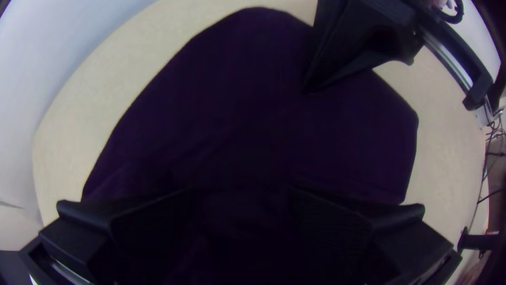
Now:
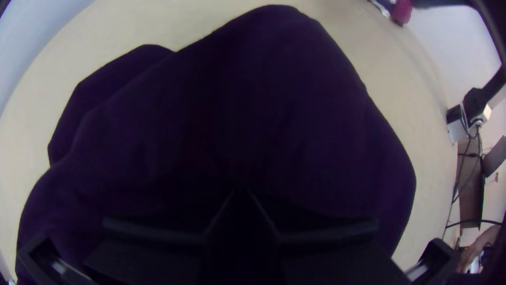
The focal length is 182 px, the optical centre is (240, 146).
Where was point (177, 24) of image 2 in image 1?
[293, 10]
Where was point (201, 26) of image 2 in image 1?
[310, 14]
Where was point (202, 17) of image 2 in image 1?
[308, 9]
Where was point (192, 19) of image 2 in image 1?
[302, 9]
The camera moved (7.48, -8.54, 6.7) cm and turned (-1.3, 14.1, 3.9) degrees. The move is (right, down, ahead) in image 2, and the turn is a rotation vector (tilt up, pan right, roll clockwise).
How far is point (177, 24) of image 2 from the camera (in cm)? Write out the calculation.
In image 1: (293, 10)
Lens distortion: too large to triangulate
Estimated depth ~ 14.3 cm
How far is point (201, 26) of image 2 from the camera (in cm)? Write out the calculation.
In image 1: (310, 14)
Lens distortion: too large to triangulate
Estimated depth ~ 14.5 cm
